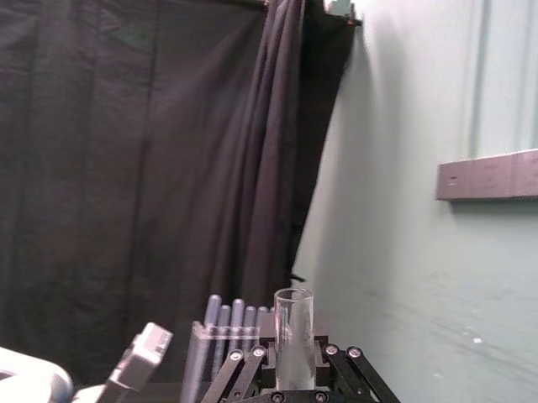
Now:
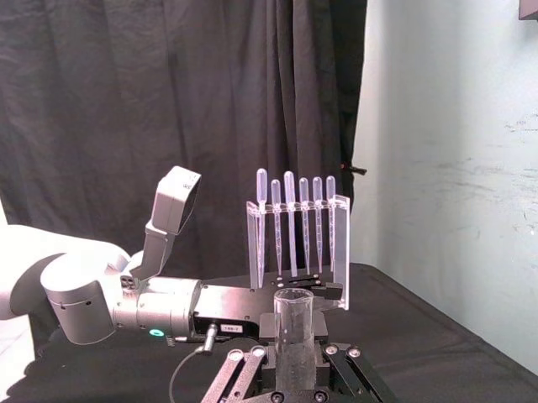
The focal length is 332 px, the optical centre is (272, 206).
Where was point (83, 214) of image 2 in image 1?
[2, 275]
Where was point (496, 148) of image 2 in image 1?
[415, 291]
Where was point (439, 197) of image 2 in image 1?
[365, 321]
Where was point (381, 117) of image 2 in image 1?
[324, 233]
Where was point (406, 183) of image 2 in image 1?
[339, 300]
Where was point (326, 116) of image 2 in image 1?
[278, 232]
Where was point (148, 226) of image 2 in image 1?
[113, 377]
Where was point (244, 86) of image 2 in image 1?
[208, 183]
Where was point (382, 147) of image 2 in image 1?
[322, 260]
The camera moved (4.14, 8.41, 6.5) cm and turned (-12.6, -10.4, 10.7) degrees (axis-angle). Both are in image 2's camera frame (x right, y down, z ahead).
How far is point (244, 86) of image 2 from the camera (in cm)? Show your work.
Match in image 1: (208, 183)
Lens distortion: small
Corrected for the turn = (208, 183) rotated by (12.6, 10.4, -10.7) degrees = (258, 116)
Parallax in y = 116 − 86 = 30 px
Pixels from centre = 116 − 206 = -90 px
Depth = (focal length × move down − pixels from centre × move ahead) / parallax = (332 × 8.41 − (-90) × 6.5) / 30 = (2792.12 − (-585)) / 30 = 3377.12 / 30 = 112.6 cm
